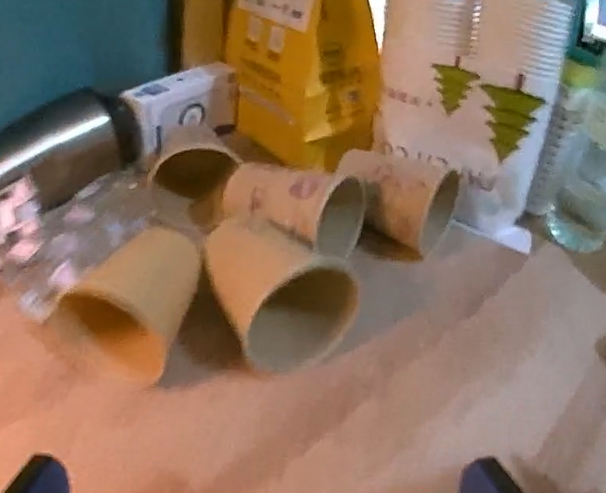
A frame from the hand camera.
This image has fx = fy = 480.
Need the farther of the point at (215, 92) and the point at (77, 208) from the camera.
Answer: The point at (215, 92)
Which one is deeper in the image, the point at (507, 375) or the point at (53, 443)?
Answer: The point at (507, 375)
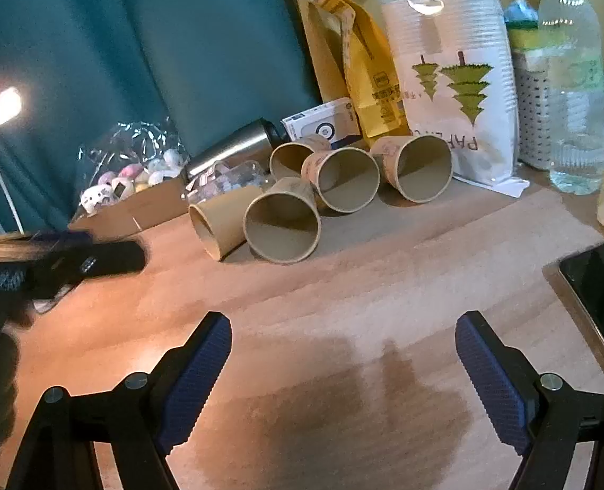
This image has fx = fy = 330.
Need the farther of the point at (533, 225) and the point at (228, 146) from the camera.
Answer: The point at (228, 146)
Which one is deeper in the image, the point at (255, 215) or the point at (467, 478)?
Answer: The point at (255, 215)
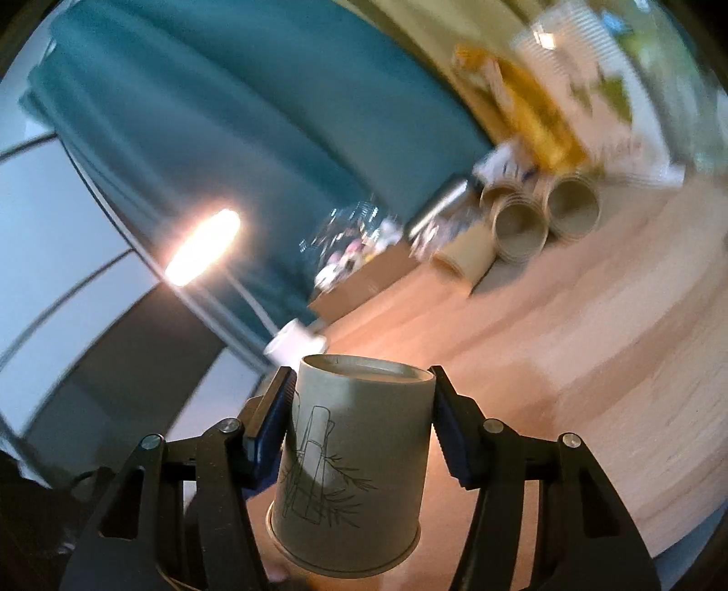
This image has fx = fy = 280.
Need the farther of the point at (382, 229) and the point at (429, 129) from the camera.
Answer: The point at (382, 229)
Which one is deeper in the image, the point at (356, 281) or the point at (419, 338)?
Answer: The point at (356, 281)
